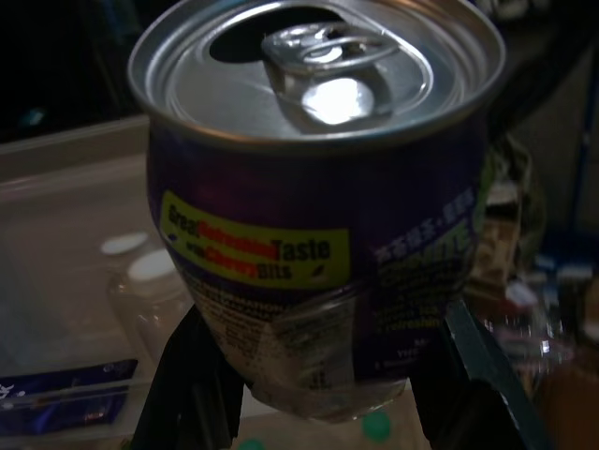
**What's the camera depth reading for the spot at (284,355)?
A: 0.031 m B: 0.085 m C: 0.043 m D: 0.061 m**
D

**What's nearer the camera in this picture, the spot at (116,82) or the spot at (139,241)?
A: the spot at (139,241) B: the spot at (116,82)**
A

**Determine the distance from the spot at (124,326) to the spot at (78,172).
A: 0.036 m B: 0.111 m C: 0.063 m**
B

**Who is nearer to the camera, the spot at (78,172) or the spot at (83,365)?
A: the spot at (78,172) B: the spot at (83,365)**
A

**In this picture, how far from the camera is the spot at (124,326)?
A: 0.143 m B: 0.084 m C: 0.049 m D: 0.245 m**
D

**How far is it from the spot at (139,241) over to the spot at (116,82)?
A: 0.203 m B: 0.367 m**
B

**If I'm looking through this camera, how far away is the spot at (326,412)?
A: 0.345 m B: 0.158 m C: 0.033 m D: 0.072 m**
D

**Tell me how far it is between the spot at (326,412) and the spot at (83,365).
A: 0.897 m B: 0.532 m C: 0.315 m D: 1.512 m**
C

